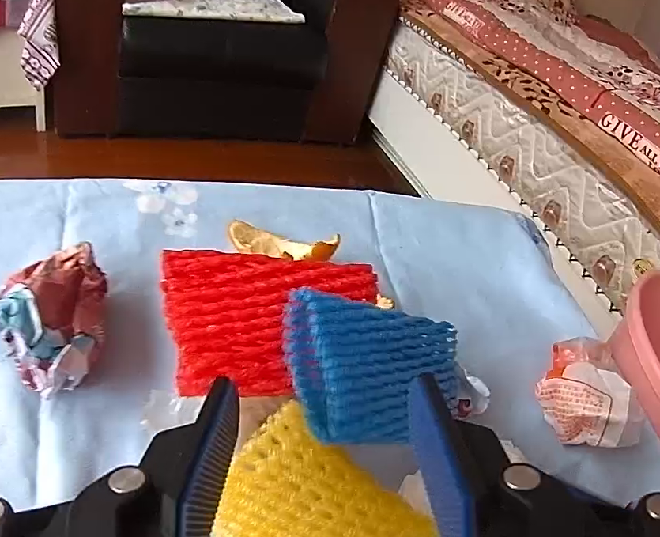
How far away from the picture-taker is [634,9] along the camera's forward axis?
6.855 feet

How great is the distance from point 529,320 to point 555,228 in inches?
23.56

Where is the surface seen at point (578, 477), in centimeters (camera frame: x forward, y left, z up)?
(23.3, -14.2, -11.9)

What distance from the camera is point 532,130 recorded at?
0.88m

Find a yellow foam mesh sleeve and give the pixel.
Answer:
(322, 512)

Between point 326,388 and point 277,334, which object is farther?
point 277,334

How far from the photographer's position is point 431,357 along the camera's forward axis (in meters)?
0.20

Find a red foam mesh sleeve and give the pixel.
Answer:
(243, 319)

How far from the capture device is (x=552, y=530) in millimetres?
63

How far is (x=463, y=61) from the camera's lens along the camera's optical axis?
104.3cm

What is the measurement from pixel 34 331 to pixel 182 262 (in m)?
0.07

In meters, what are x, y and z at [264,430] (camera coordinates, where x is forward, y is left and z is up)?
(0.154, 0.022, -0.054)

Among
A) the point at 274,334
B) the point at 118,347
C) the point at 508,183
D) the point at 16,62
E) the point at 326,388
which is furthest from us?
the point at 16,62

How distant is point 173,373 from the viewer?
230 millimetres

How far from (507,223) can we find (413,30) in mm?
1042

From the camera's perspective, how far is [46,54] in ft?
3.26

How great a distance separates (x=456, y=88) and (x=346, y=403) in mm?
1086

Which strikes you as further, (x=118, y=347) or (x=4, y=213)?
(x=4, y=213)

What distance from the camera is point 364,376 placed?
160 millimetres
